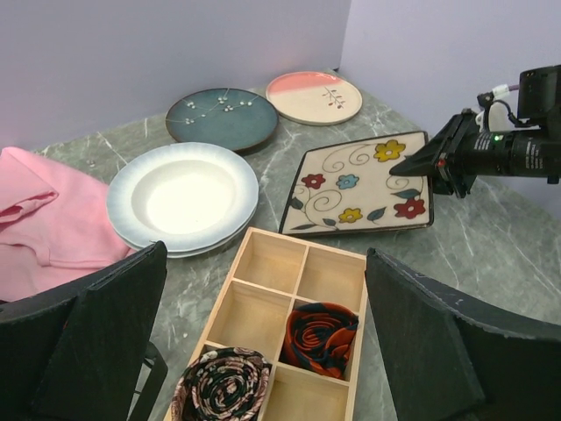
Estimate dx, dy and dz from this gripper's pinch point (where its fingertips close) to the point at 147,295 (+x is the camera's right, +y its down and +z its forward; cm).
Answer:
(-4.3, 1.3, -2.1)

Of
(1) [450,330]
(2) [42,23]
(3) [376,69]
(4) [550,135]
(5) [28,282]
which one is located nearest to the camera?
(1) [450,330]

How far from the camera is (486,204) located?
572mm

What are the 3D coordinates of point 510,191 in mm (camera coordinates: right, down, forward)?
(407, -37, 598)

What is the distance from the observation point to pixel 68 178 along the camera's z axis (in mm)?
531

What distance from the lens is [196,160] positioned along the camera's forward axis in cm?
53.6

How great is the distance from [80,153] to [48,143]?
0.065 m

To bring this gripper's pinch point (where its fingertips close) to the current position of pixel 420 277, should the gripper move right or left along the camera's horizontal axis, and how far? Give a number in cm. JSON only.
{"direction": "right", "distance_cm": 4.9}

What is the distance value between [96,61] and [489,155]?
2.012 feet

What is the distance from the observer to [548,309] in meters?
0.450

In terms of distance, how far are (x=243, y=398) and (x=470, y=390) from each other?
289 millimetres

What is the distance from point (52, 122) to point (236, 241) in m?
0.402

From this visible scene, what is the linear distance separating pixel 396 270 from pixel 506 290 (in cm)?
45.4

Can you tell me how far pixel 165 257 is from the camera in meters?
0.148

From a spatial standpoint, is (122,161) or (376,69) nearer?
(122,161)

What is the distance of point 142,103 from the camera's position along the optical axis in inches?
26.05

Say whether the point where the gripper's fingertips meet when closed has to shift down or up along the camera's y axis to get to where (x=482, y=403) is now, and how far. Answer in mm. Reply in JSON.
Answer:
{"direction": "down", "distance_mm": 19}

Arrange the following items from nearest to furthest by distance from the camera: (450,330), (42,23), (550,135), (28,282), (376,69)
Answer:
(450,330) < (550,135) < (28,282) < (42,23) < (376,69)

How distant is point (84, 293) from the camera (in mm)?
89

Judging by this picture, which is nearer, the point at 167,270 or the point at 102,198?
the point at 167,270

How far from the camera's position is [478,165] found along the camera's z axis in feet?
1.406

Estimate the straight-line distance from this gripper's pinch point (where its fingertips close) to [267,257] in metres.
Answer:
0.324

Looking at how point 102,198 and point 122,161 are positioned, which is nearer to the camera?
point 102,198

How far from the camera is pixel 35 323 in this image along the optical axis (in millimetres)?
70

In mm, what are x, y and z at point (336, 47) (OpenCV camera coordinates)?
(141, -408, 846)

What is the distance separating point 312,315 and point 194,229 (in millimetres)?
208

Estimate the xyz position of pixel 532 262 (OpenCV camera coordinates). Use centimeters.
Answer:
(37.2, 7.3, 49.9)
